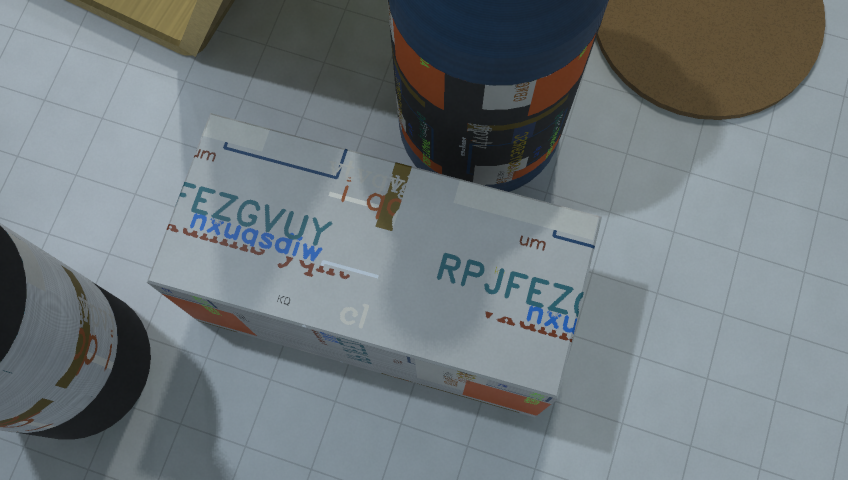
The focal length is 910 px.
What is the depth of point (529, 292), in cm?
29.6
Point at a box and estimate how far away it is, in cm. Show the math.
Location: (378, 264)
Endpoints: (173, 211), (576, 319)
Apparent size = sqrt((576 - 173)^2 + (319 - 211)^2) = 417 px
True size ≈ 13.8 cm
Depth = focal length * true size / apparent size = 910 * 13.8 / 417 = 30.1 cm
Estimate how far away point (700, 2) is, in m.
0.40
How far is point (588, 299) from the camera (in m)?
0.37
